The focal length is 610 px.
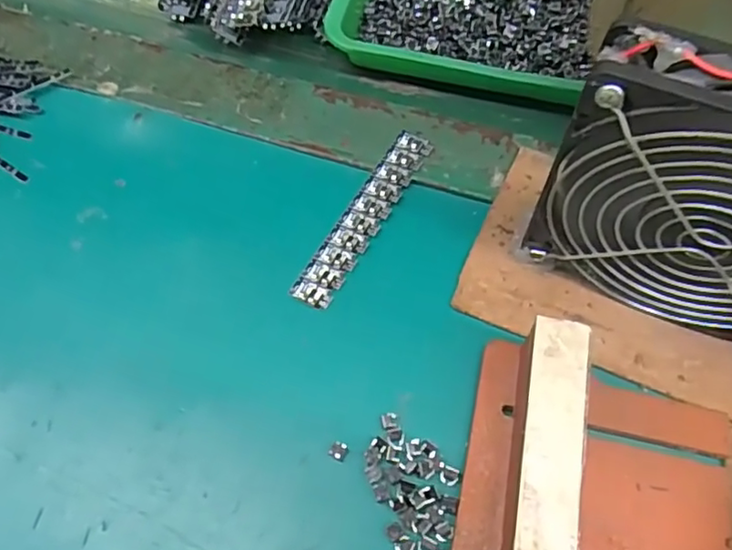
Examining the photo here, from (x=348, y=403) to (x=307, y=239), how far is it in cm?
8.5

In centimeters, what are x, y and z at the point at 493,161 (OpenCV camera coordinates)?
(6.6, -5.8, 31.7)

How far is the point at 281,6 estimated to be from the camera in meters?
0.351

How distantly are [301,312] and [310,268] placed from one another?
2.3 cm

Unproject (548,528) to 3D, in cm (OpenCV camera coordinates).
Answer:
(6.0, 8.3, 20.2)

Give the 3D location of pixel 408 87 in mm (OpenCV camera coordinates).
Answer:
(25, -109, 356)

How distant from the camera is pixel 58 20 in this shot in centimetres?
38.1

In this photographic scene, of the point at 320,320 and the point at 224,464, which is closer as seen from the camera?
the point at 224,464

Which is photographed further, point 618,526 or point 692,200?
point 618,526

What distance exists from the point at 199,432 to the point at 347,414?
62mm

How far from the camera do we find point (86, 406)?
0.264 metres

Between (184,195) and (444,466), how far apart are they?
18.2 centimetres

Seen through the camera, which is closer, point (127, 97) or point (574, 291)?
point (574, 291)

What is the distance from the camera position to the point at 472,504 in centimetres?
23.5

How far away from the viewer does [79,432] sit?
25.9 centimetres

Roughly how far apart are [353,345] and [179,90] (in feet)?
0.599

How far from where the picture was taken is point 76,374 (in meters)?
0.271

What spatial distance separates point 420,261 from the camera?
0.959ft

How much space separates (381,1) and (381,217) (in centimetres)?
15.5

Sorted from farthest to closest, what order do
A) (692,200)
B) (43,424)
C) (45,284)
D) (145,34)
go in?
(145,34) → (45,284) → (43,424) → (692,200)

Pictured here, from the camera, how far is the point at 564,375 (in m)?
0.225

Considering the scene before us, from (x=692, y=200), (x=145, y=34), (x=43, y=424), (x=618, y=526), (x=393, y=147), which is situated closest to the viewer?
(x=692, y=200)

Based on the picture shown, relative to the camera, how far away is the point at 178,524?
0.790ft
